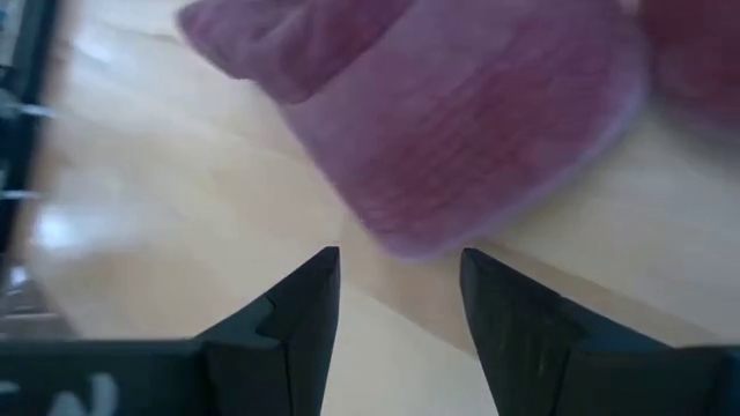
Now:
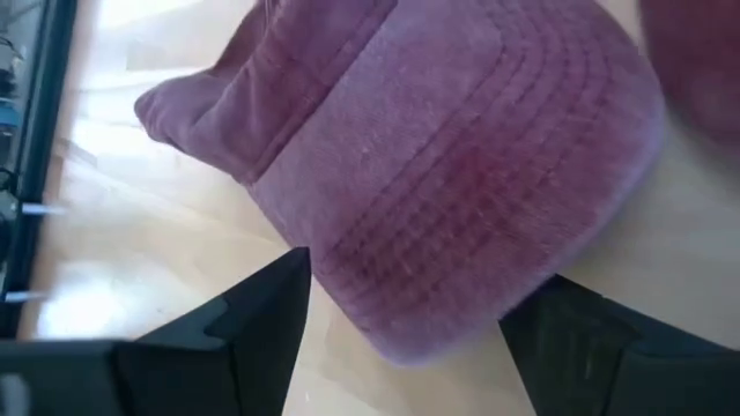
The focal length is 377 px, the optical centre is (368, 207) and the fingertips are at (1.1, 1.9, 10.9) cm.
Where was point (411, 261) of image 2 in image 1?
[437, 175]
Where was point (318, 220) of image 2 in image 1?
[360, 138]
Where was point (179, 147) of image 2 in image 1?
[230, 58]
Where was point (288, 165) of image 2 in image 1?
[337, 90]
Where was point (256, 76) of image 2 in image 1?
[323, 7]
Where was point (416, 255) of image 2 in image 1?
[443, 171]
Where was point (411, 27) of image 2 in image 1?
out of view
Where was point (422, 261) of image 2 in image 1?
[447, 176]
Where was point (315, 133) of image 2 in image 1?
[368, 64]
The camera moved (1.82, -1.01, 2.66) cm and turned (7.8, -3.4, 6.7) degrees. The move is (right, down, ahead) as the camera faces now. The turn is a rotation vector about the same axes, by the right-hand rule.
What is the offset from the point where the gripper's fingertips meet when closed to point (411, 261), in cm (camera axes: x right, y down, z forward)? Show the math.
In image 1: (437, 175)
Lens distortion: small
Without the rotation = (437, 175) rotated by (-7.8, 3.4, -6.7) degrees = (459, 217)
Parallax in x = 459 - 411 = 48 px
Pixels from centre = 459 - 368 = 91 px
Depth = (focal length * move right - pixels from centre * move ahead) / parallax = (377 * 1.82 - 91 * 2.66) / 48 = (686.14 - 242.06) / 48 = 444.08 / 48 = 9.3 cm
Right of the camera = (x - centre x) * depth / focal length = (411 - 368) * 9.3 / 377 = 1.1 cm
Down from the camera = (y - centre y) * depth / focal length = (261 - 207) * 9.3 / 377 = 1.3 cm
Offset = (right, down, depth) - fingertips = (1.1, 1.3, 9.3) - (1.1, 1.9, 10.9) = (0.0, -0.6, -1.6) cm
Between the fingers? maybe
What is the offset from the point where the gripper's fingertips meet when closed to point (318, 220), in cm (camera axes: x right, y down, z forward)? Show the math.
In image 1: (360, 138)
Lens distortion: small
Without the rotation = (360, 138) rotated by (-7.8, 3.4, -6.7) degrees = (377, 190)
Parallax in x = 377 - 318 = 59 px
Pixels from centre = 377 - 368 = 9 px
Depth = (focal length * move right - pixels from centre * move ahead) / parallax = (377 * 1.82 - 9 * 2.66) / 59 = (686.14 - 23.94) / 59 = 662.2 / 59 = 11.2 cm
Right of the camera = (x - centre x) * depth / focal length = (318 - 368) * 11.2 / 377 = -1.5 cm
Down from the camera = (y - centre y) * depth / focal length = (220 - 207) * 11.2 / 377 = 0.4 cm
Offset = (right, down, depth) - fingertips = (-1.5, 0.4, 11.2) - (1.1, 1.9, 10.9) = (-2.6, -1.5, 0.3) cm
Between the fingers? maybe
